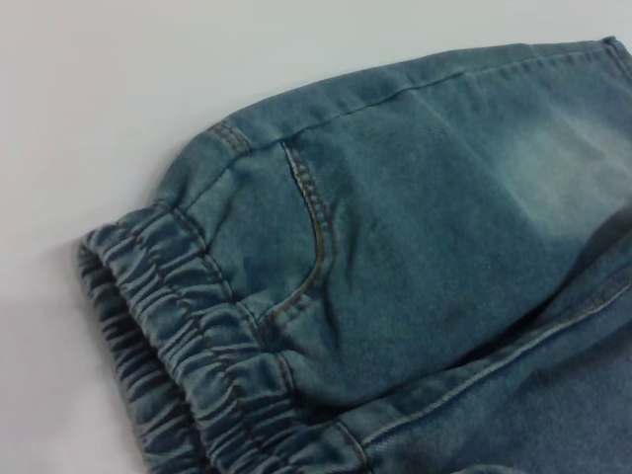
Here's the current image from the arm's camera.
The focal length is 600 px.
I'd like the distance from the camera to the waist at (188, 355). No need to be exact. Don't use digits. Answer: two hundred fifty-eight millimetres
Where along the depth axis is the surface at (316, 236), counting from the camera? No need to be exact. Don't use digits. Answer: three hundred twenty-three millimetres
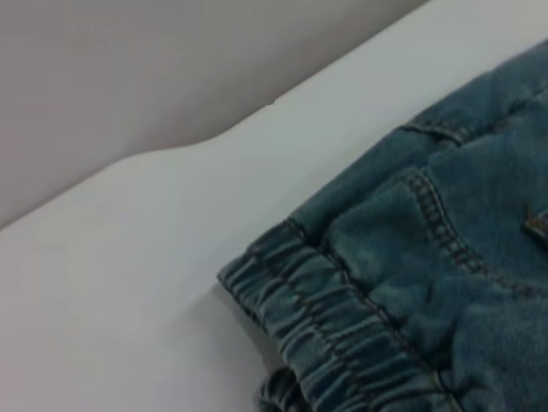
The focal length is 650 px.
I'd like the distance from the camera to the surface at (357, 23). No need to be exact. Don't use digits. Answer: four hundred thirty-seven millimetres
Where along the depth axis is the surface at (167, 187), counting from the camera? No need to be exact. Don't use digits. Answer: three hundred sixty-two millimetres
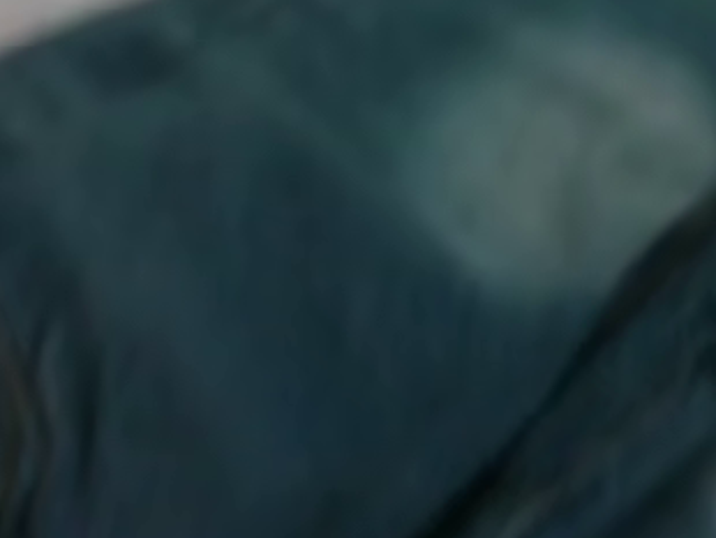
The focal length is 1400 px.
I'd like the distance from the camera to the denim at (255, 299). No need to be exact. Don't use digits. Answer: three hundred ninety-nine millimetres
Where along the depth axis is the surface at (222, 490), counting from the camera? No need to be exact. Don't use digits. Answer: three hundred fifty-eight millimetres
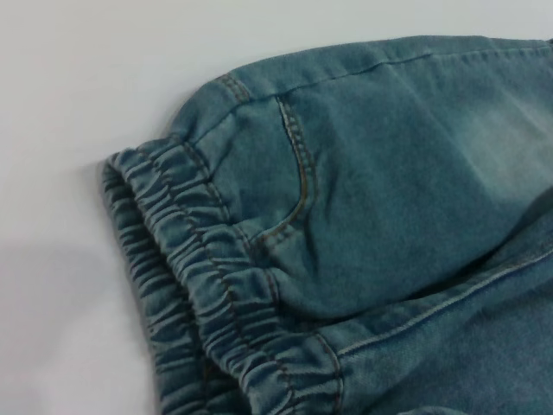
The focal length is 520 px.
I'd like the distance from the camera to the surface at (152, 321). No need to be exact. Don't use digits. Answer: two hundred fifty-two millimetres
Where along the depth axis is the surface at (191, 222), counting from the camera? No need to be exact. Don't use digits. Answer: two hundred seventy-nine millimetres
